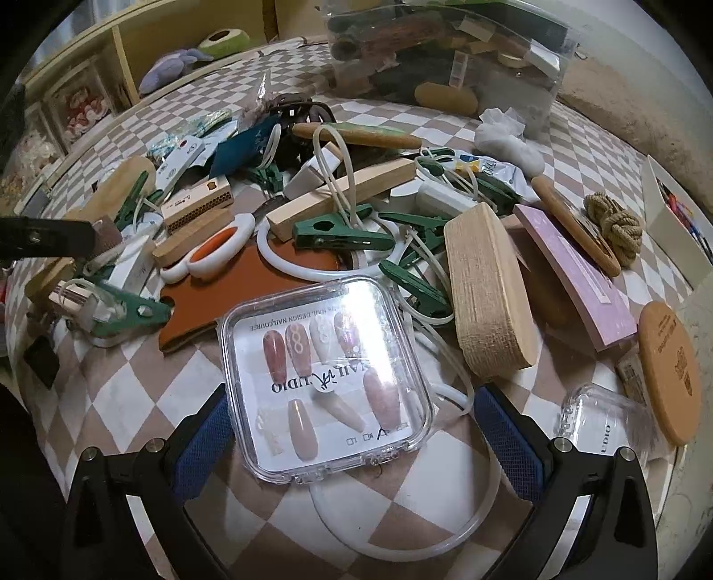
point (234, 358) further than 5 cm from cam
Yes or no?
Yes.

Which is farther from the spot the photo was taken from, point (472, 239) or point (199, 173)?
Point (199, 173).

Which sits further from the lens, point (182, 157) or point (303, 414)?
Point (182, 157).

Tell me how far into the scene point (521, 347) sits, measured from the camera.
8.6 cm.

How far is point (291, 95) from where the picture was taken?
20.8 cm.

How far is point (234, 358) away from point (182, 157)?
20.8 cm.

